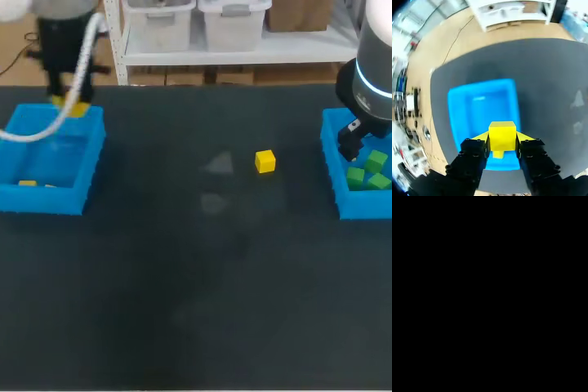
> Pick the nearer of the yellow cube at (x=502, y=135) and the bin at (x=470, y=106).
The yellow cube.
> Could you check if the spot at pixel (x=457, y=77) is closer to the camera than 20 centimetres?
No.
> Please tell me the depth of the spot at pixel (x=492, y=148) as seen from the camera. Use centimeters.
9.8 centimetres.
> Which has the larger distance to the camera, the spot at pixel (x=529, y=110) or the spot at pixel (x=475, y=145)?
The spot at pixel (x=529, y=110).
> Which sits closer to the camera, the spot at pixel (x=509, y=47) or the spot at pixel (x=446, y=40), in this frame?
The spot at pixel (x=509, y=47).
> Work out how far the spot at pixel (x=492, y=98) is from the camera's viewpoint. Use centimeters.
25.5 centimetres.
